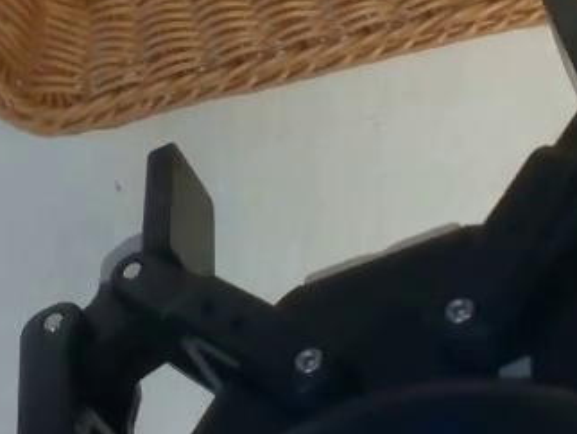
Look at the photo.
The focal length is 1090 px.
distance from camera to pixel (x=300, y=194) - 53.6 cm
pixel (x=56, y=298)-pixel (x=352, y=52) closer to camera - Pixel (x=352, y=52)
camera proximity pixel (x=346, y=17) vs pixel (x=33, y=232) - Pixel (x=346, y=17)
estimated 3D distance, pixel (x=33, y=232) to pixel (x=300, y=194) - 13.4 cm
est. distance pixel (x=339, y=60) to pixel (x=56, y=298) - 22.8 cm
nearer of pixel (x=407, y=221) and pixel (x=339, y=60) - Pixel (x=339, y=60)
pixel (x=346, y=17) / pixel (x=352, y=52) distance - 1.5 cm
